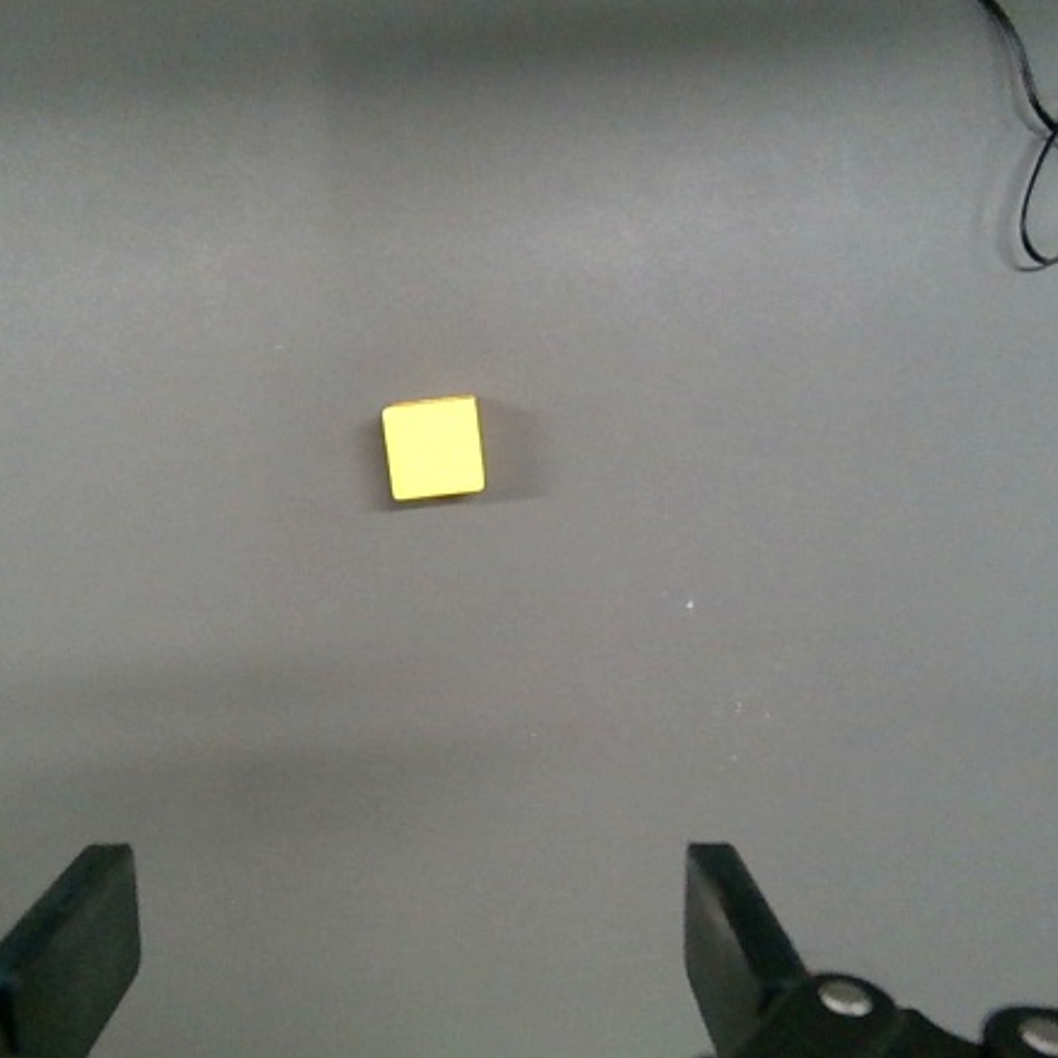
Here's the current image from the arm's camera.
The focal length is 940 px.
> What would you say the width of the block is (centimeters)? Just the number.
5.1
> Tell me the distance from the viewpoint to the block. [centimeters] Just the number.
51.4
